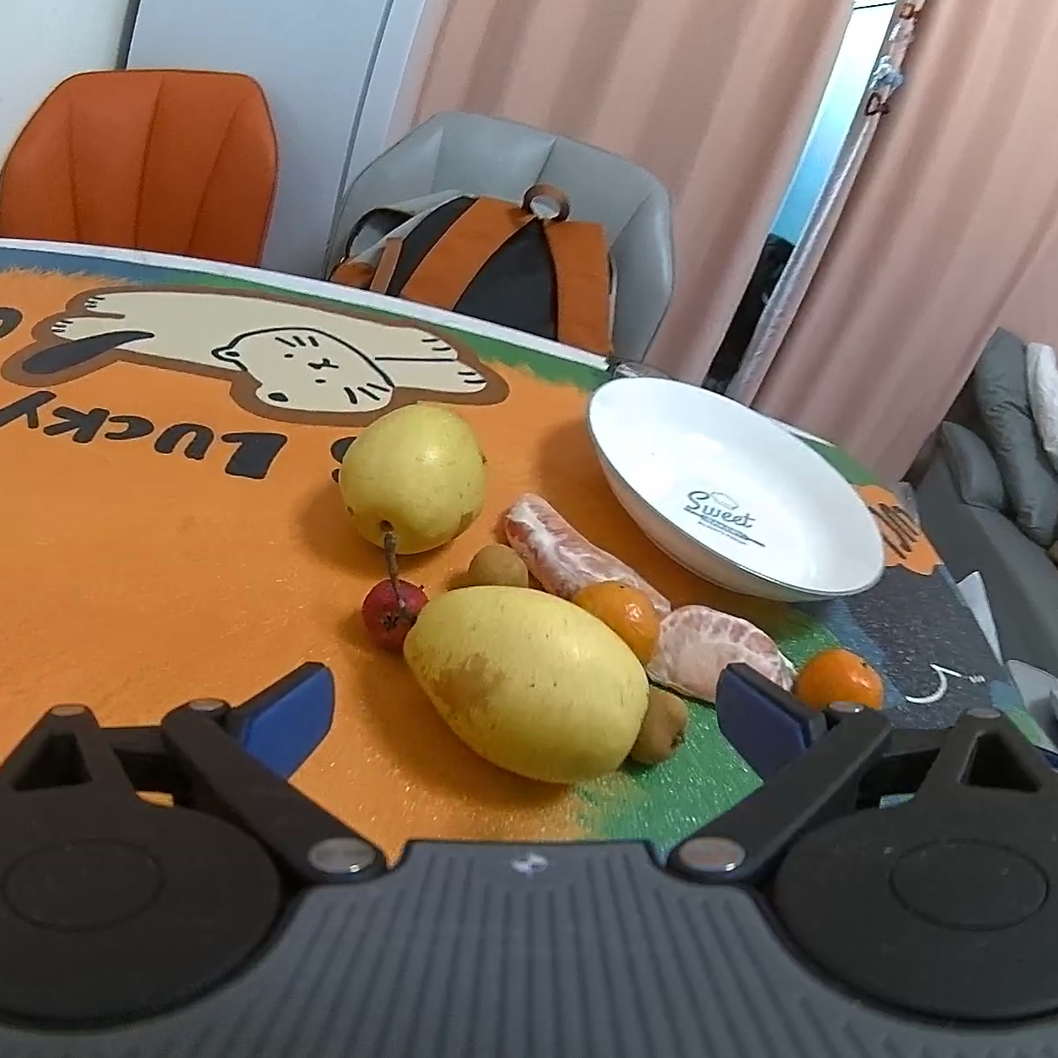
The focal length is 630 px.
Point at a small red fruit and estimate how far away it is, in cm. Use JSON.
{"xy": [391, 614], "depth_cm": 22.6}
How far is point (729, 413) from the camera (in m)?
0.440
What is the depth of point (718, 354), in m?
1.735
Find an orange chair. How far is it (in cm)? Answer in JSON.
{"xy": [143, 166], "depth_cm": 76.9}
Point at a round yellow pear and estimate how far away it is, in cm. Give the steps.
Pixel: (415, 480)
Opposite edges: (348, 514), (481, 448)
Span in the image = √((481 - 348)² + (514 - 448)²) = 148 px
Real span ≈ 6.3 cm
Distance = focal length × real span / span in the image = 630 × 6.3 / 148 = 26.8 cm
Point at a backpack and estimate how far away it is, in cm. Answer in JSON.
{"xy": [500, 268], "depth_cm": 72.4}
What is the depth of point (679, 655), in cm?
26.6
